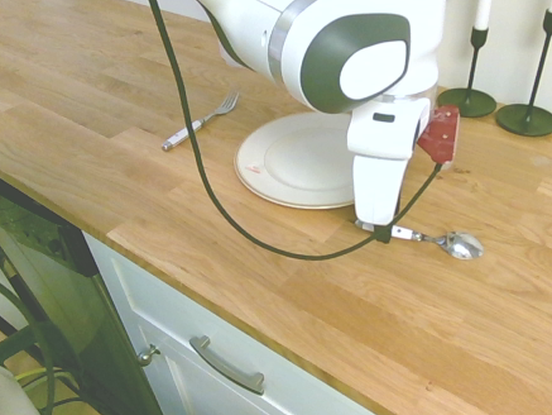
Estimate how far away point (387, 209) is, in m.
0.490
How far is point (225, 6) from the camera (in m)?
0.435
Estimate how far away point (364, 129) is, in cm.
47.2
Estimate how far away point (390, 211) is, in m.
0.492
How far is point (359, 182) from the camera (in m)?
0.483
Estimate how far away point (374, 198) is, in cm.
48.6
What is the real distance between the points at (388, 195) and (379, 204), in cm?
1.4
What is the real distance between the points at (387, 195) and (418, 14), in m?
0.166
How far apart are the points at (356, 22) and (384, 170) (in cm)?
14.6
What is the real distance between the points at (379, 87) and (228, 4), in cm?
15.3
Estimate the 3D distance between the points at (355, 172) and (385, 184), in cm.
3.1
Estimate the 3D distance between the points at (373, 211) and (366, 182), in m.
0.033
